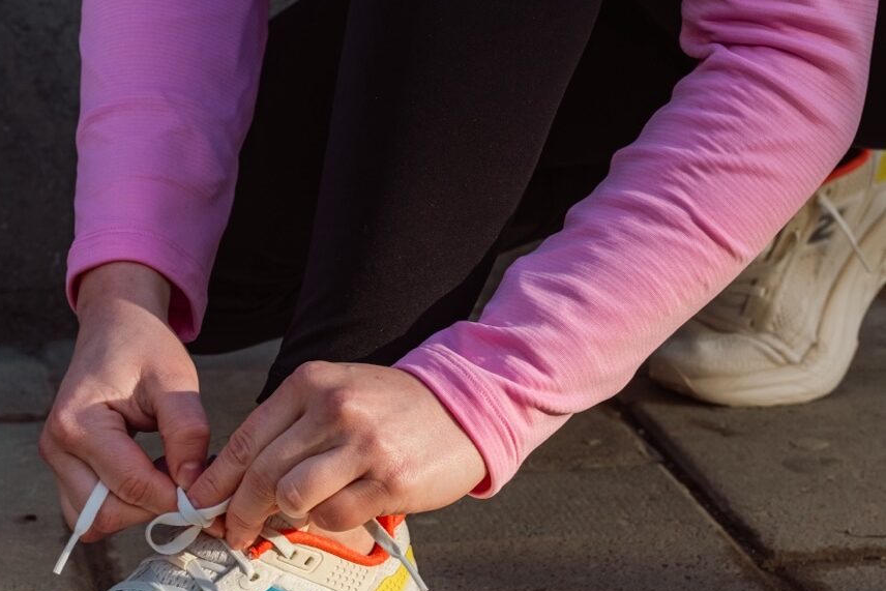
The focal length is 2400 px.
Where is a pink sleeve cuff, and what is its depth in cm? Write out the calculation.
Location: (479, 411)
Endpoints: (420, 345), (524, 460)
Span in pixels = sqrt((524 - 420)**2 + (460 - 345)**2) = 155 px
Actual span ~ 7.1 cm
Distance = focal length * actual span / span in pixels = 2400 * 7.1 / 155 = 109.9 cm
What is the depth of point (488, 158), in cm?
116.5
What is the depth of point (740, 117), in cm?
112.7
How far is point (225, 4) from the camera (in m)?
1.280
